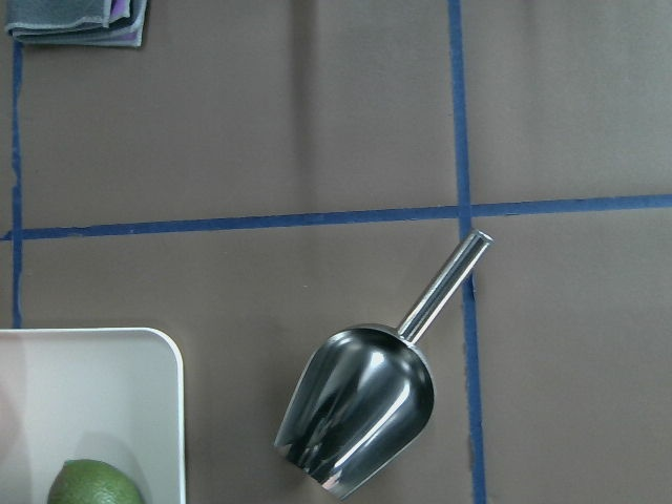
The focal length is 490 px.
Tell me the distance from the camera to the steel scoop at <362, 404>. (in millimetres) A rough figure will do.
Roughly 368 mm.
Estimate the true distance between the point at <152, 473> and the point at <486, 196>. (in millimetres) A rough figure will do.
Somewhere around 368 mm.
